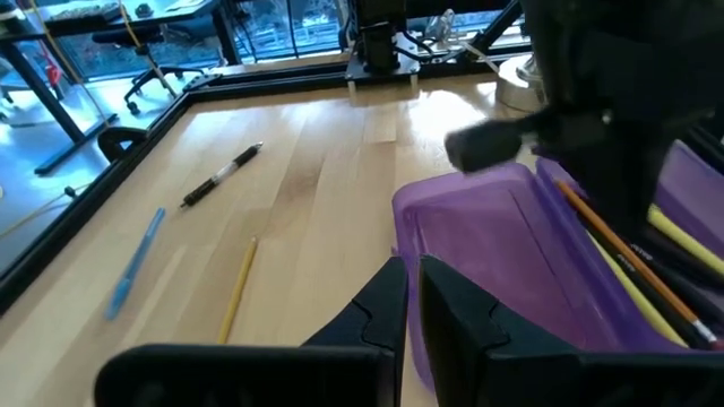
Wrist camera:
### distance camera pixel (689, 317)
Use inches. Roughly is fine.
10 in

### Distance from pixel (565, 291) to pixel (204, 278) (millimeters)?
320 mm

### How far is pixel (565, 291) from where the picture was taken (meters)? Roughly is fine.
0.28 m

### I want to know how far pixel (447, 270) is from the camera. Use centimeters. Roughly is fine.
9 cm

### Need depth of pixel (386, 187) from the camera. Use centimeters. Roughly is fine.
42 cm

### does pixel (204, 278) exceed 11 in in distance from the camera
Yes

